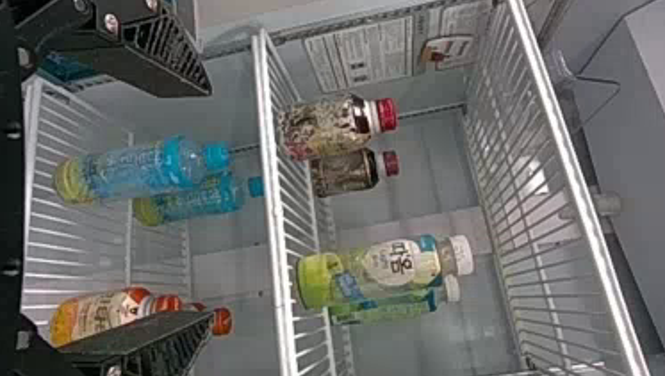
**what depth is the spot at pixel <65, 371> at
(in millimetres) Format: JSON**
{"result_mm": 93}

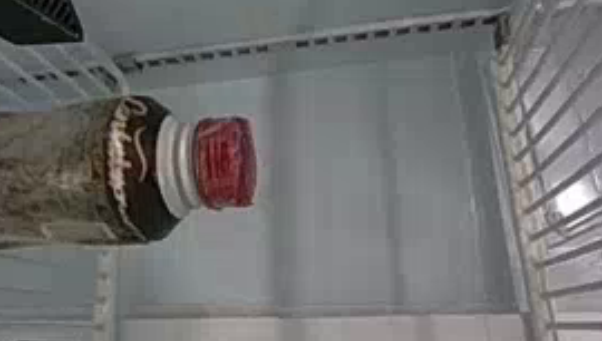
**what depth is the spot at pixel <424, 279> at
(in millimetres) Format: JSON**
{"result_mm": 324}

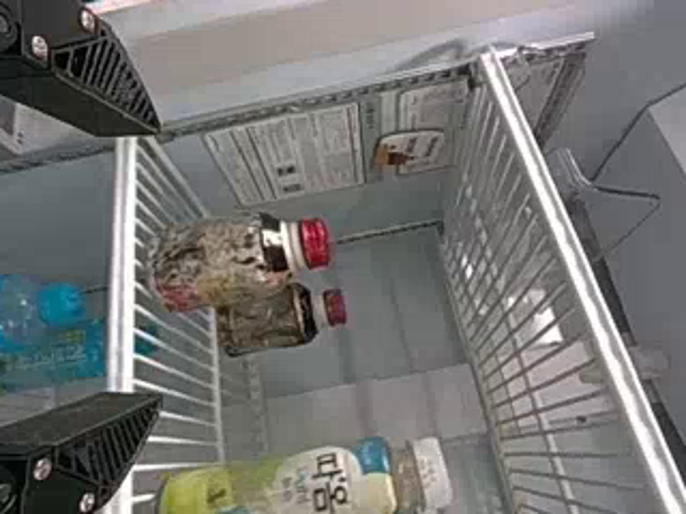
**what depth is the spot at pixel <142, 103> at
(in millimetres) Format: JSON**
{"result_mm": 150}

